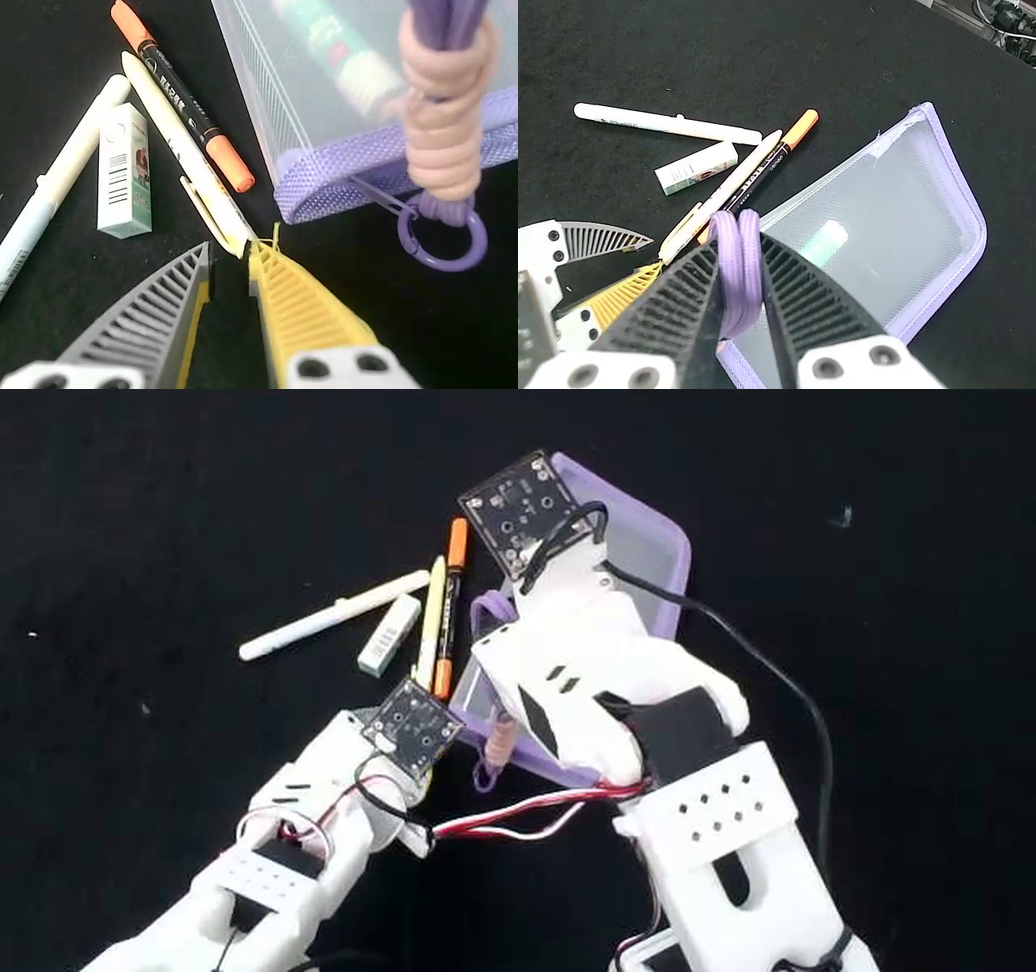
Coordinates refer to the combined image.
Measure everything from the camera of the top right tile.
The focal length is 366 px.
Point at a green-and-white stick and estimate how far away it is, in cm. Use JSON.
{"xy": [821, 243], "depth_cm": 27.2}
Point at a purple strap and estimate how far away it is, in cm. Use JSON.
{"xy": [736, 276], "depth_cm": 11.9}
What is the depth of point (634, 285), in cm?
22.0
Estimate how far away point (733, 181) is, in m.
0.27
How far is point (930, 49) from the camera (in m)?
0.34
